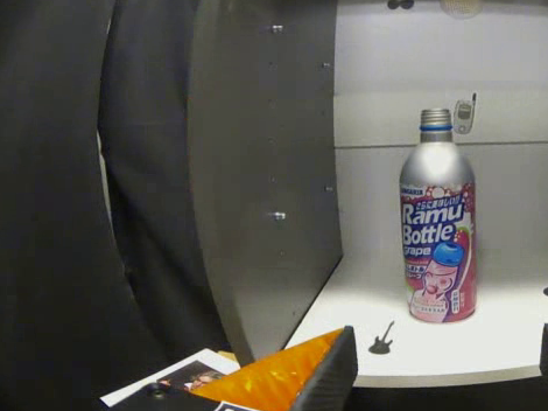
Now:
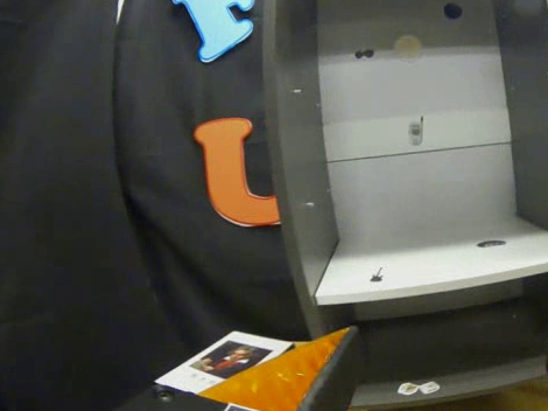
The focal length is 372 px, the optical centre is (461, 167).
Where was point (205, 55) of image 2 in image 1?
hidden
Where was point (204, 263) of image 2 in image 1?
[187, 260]
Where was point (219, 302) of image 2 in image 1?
[203, 307]
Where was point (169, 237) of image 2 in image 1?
[151, 225]
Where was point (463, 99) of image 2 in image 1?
[532, 76]
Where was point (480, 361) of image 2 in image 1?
out of view
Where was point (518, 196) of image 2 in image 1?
out of view
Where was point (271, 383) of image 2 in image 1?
on the gripper
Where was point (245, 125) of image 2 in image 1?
hidden
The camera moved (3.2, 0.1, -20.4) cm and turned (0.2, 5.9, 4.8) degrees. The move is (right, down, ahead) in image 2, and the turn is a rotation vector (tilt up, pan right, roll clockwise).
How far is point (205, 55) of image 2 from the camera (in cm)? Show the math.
Match in image 1: hidden, so can't triangulate
Depth by eye ≈ 76.7 cm
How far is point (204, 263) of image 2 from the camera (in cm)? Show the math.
Match in image 1: (187, 260)
Lens distortion: too large to triangulate
Depth by eye ≈ 75.4 cm
